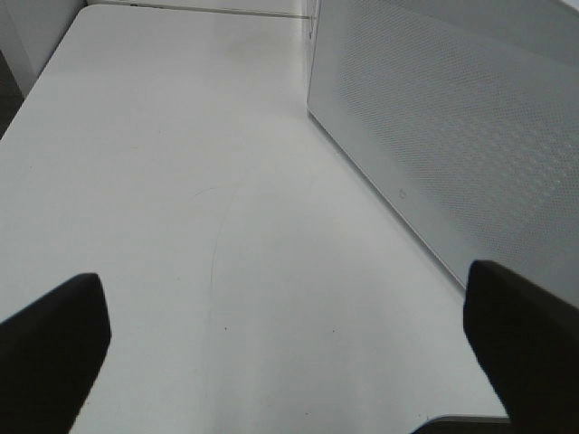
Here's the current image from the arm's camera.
Q1. Can you tell me whether point (240, 317) or point (312, 135) is closer to the camera?
A1. Point (240, 317).

Q2. Which object, point (463, 96) or point (199, 42), has more distance to the camera?
A2. Point (199, 42).

Q3. What's the range from the camera to point (400, 89)?
A3. 394 millimeters.

Q4. Between point (369, 67) and point (313, 60), which is further from where the shot was taken?
A4. Point (313, 60).

